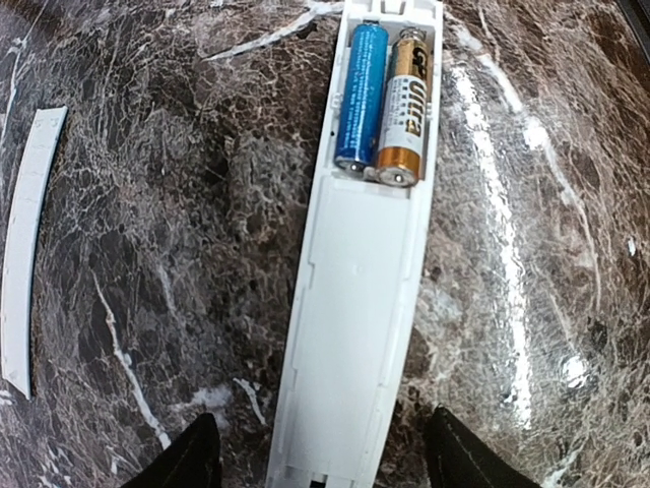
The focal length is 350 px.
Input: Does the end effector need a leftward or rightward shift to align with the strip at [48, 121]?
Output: left
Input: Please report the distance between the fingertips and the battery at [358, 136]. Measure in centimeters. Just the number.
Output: 8.1
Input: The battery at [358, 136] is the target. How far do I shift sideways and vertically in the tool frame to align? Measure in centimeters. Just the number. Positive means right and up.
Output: [0.7, 7.8]
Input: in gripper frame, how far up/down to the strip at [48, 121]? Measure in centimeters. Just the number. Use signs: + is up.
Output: 9.0
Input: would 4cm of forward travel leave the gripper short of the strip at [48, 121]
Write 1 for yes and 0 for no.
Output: 1
